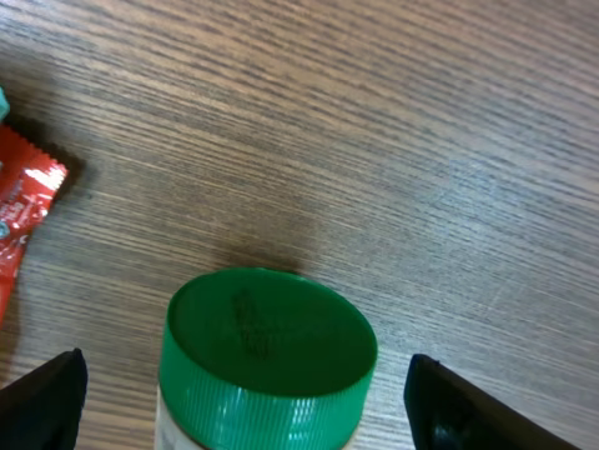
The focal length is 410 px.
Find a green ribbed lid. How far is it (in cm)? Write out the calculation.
Position in the image: (270, 350)
Edges: (161, 359), (374, 359)
Apparent size = 374 - 161 = 213 px
Physical size ≈ 6.1 cm
Depth = focal length · physical size / apparent size = 410 · 6.1 / 213 = 11.7 cm
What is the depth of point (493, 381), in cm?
18.8
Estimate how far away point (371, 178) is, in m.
0.15
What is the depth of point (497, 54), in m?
0.13
